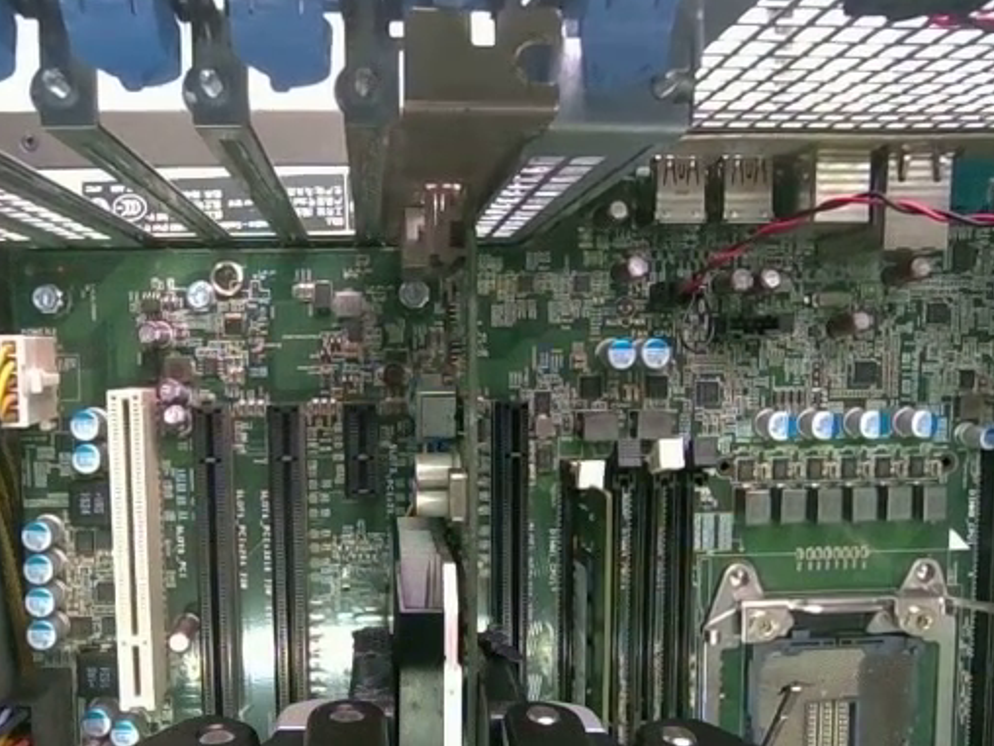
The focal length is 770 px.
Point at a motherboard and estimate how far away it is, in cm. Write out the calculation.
Location: (699, 502)
Edge pixels: (24, 461), (981, 528)
Apparent size = sqrt((981 - 24)^2 + (528 - 461)^2) = 959 px
Real size: about 27.7 cm
Depth = focal length * real size / apparent size = 770 * 27.7 / 959 = 22.2 cm
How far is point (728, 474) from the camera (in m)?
0.221
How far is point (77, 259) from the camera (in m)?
0.212
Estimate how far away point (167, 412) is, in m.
0.207
